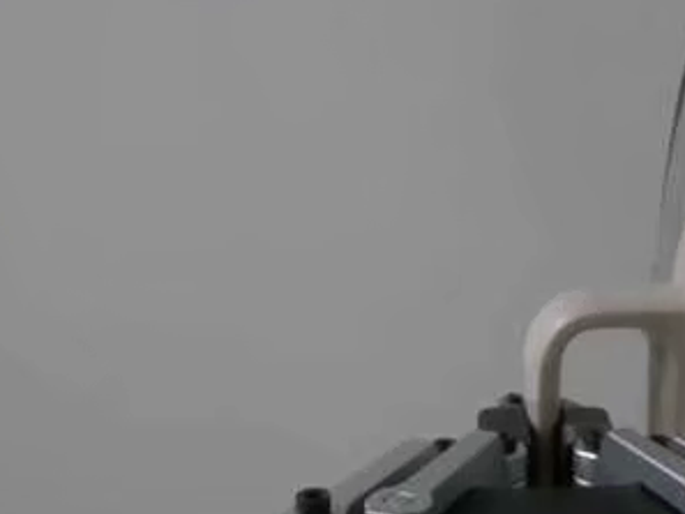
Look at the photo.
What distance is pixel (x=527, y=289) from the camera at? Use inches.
Somewhere near 23.7 inches.
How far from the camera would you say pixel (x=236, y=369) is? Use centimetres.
Estimated at 70.2 centimetres.
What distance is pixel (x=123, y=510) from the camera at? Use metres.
Roughly 0.767 metres.
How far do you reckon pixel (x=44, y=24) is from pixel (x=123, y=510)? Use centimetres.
Looks like 44.3 centimetres.
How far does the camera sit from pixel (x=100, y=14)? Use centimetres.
About 68.6 centimetres from the camera.
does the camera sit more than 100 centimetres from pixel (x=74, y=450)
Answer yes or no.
no
